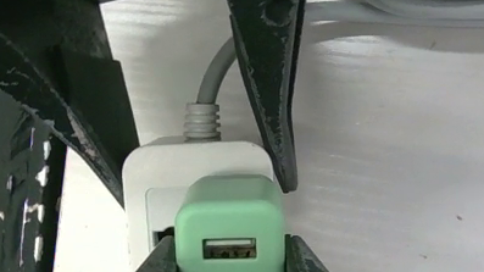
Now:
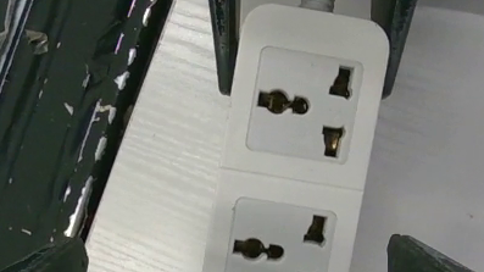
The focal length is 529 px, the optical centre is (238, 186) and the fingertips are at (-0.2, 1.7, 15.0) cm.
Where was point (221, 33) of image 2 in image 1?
[107, 178]
